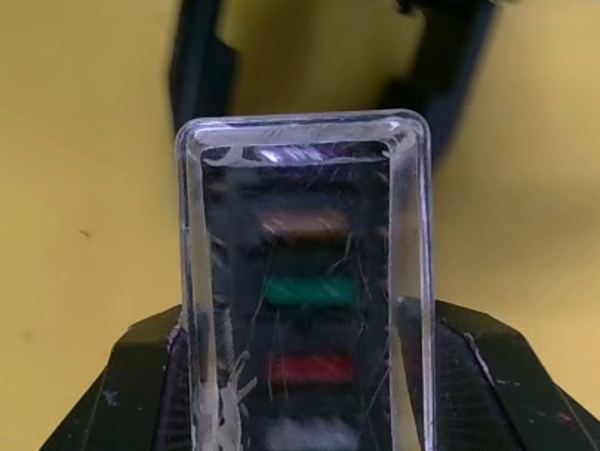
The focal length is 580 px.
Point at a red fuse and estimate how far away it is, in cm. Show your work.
Pixel: (331, 368)
Opposite edges: (268, 368), (353, 368)
Size in the image = 353 - 268 = 85 px
Actual size ≈ 1.4 cm
Distance from the camera = focal length × actual size / size in the image = 580 × 1.4 / 85 = 9.6 cm
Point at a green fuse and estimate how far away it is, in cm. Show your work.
Pixel: (325, 290)
Opposite edges: (264, 292), (354, 292)
Size in the image = 354 - 264 = 90 px
Actual size ≈ 1.5 cm
Distance from the camera = focal length × actual size / size in the image = 580 × 1.5 / 90 = 9.7 cm
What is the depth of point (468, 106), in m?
0.165
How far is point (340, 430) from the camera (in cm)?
9.5
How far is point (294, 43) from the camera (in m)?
0.170
